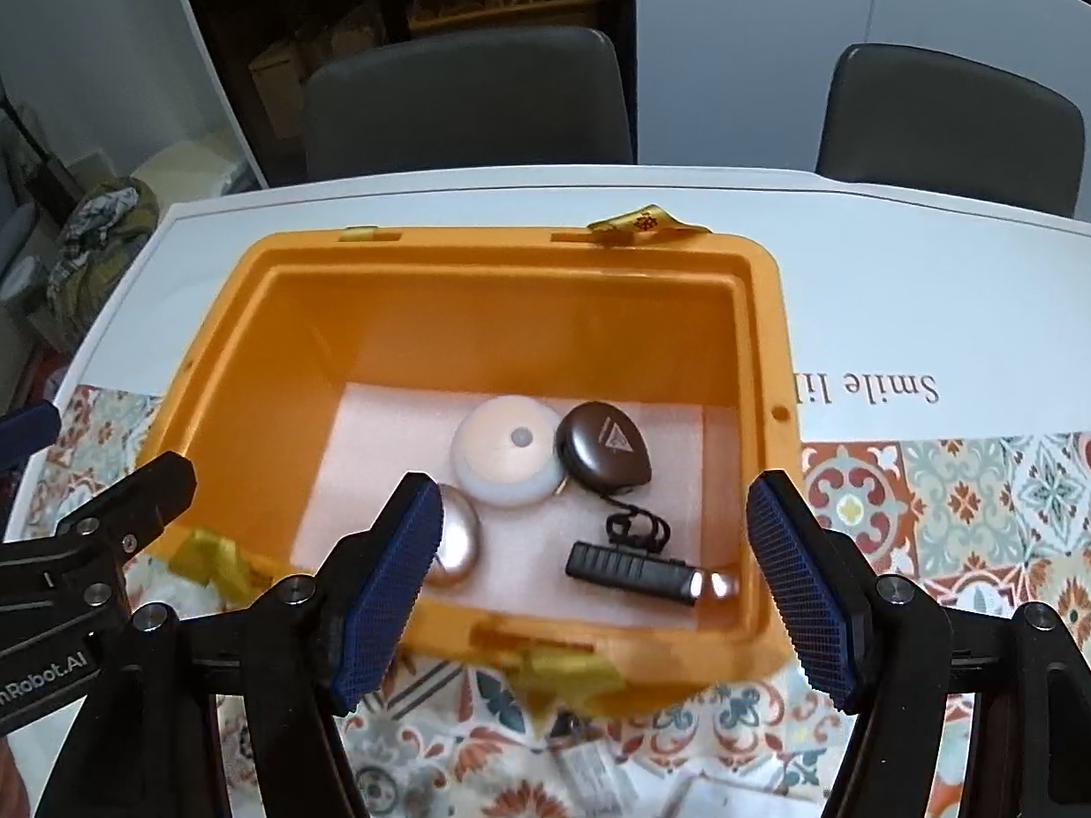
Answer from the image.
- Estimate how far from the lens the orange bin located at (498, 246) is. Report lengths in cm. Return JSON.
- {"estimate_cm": 26.0}
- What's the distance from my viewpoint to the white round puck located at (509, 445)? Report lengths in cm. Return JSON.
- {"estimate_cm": 30.2}
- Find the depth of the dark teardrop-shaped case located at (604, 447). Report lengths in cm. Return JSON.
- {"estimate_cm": 29.4}
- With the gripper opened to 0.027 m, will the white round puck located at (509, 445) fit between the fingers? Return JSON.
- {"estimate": false}
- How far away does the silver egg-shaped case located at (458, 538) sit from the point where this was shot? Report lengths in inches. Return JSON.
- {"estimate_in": 11.0}
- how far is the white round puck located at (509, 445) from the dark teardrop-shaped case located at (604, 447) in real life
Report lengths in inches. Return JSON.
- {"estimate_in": 2.1}
